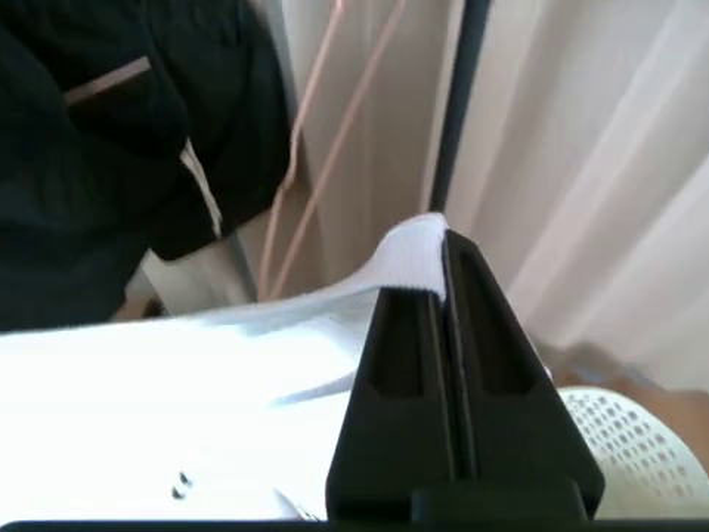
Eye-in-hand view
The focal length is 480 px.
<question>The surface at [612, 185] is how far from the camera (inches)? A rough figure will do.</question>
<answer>Approximately 29 in</answer>
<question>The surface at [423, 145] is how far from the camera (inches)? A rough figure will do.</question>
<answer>Approximately 28 in</answer>
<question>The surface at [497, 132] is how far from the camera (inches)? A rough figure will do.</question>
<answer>Approximately 29 in</answer>
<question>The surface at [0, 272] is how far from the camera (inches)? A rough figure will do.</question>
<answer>Approximately 22 in</answer>
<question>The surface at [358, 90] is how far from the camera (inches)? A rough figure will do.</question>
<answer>Approximately 27 in</answer>
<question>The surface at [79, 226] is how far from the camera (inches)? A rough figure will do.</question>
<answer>Approximately 22 in</answer>
